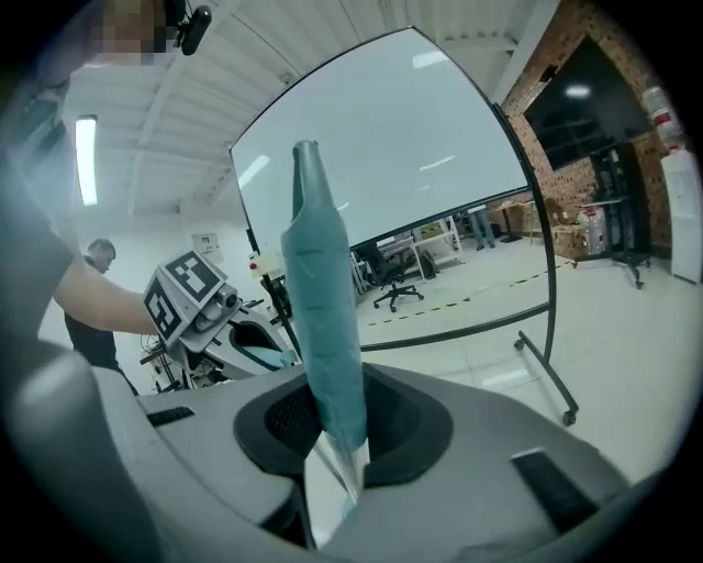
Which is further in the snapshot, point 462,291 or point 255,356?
point 462,291

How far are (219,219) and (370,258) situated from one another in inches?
116.66

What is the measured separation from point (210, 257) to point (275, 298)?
251.9 cm

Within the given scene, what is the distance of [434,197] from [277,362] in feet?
1.934

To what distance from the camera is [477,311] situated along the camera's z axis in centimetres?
117.4

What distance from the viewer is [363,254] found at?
1.983 metres

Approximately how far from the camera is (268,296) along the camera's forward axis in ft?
10.763

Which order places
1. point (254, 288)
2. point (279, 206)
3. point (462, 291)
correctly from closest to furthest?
1. point (279, 206)
2. point (462, 291)
3. point (254, 288)

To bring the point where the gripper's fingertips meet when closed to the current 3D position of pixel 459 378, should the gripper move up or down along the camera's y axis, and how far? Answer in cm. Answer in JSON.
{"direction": "down", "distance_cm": 47.7}

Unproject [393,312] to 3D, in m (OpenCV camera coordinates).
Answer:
(0.545, 0.391, 1.864)

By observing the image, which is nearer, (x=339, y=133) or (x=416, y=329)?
(x=339, y=133)

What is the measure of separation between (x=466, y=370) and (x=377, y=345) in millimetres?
569

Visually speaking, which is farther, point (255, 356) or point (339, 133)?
point (339, 133)

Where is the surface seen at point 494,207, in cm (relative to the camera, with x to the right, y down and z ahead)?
(355.4, -172.9, 300.7)

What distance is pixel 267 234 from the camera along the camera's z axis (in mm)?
750

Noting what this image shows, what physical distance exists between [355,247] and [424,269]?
224.7cm

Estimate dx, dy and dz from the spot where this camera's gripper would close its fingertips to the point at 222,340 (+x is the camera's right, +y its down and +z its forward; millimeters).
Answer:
(-135, 17, 50)

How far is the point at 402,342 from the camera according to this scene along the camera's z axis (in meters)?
0.647

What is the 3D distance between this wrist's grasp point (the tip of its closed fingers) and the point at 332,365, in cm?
4.3

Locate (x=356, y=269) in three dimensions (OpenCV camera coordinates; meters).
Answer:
(0.185, -0.181, 3.210)

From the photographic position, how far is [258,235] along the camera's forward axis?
77.3 centimetres

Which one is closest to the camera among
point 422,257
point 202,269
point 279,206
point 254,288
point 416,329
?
point 202,269

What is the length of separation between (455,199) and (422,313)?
133.9 centimetres

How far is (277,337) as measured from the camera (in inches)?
8.69

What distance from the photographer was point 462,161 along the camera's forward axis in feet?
1.300

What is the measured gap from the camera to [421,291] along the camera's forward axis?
2123mm

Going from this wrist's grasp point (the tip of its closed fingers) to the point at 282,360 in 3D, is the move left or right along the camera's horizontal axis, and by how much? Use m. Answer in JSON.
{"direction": "left", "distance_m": 0.068}
